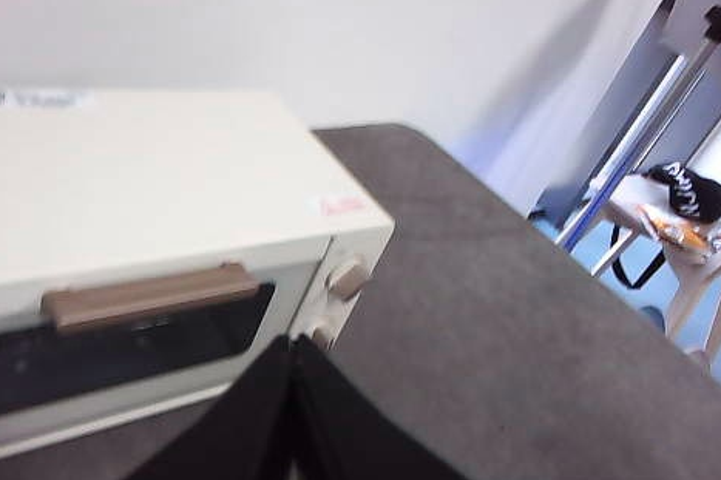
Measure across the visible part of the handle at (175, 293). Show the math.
Real size ≈ 13.6 cm
Edge pixels: (47, 314), (255, 280)
Apparent size = √((255 − 47)² + (314 − 280)²) = 211 px
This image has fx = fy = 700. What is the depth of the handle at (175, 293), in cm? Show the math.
Distance from the camera = focal length × real size / apparent size = 700 × 13.6 / 211 = 45.1 cm
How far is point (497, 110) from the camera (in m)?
1.37
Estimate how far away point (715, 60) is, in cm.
123.9
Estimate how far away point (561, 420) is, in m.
0.75
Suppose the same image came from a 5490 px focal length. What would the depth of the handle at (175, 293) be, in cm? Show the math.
Distance from the camera = focal length × real size / apparent size = 5490 × 13.6 / 211 = 353.9 cm
